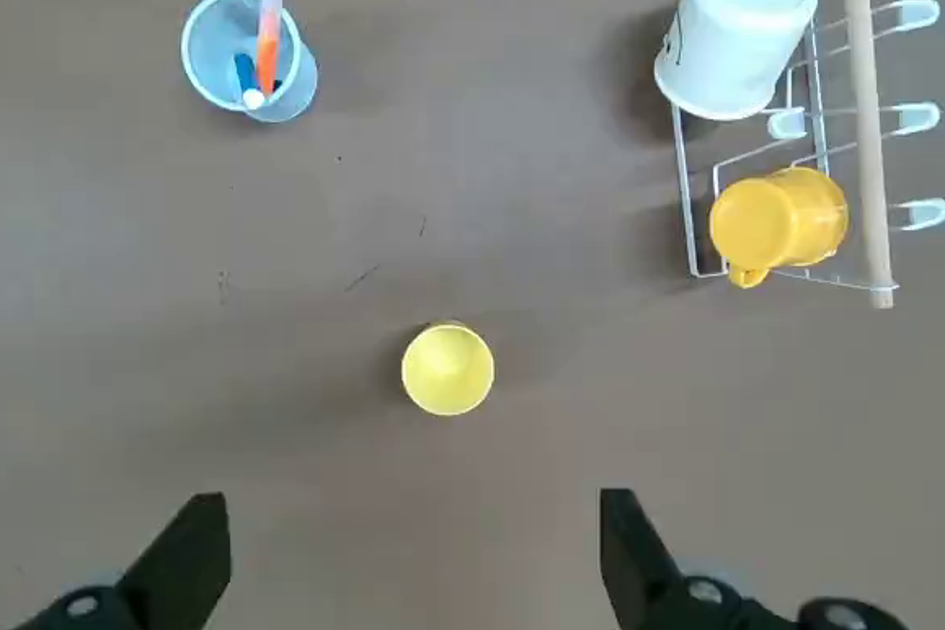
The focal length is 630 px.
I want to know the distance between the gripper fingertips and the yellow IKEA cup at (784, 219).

It's 36.8 cm.

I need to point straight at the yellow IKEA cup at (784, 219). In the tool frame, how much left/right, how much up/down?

The gripper should go 23.1 cm right and 5.9 cm up.

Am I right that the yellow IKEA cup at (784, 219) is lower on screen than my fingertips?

No.

